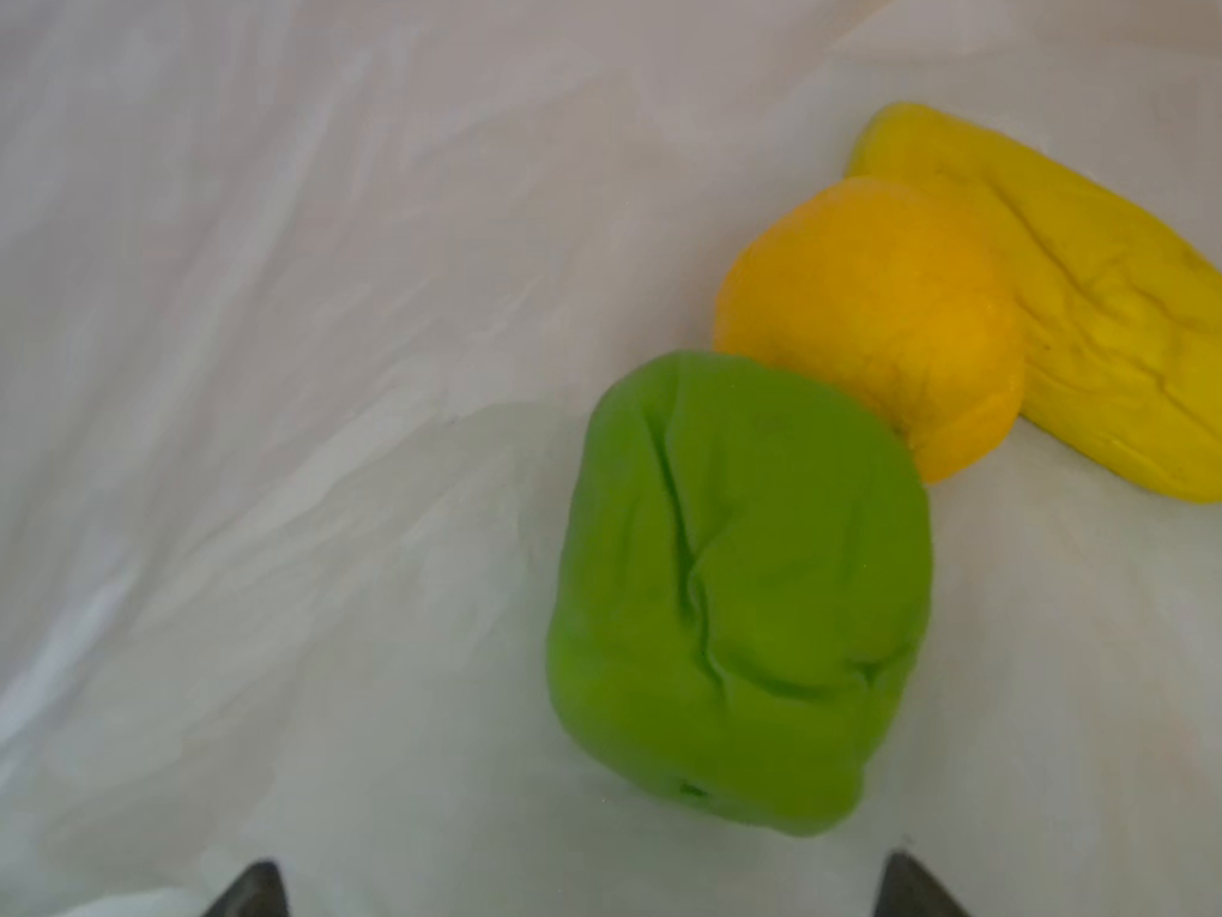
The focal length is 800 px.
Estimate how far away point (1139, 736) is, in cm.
17.5
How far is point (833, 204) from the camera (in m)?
0.173
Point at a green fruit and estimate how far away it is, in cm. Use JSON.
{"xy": [742, 591], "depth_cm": 12.9}
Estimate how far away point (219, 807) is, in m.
0.159
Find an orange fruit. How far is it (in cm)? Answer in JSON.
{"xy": [870, 319], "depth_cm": 16.0}
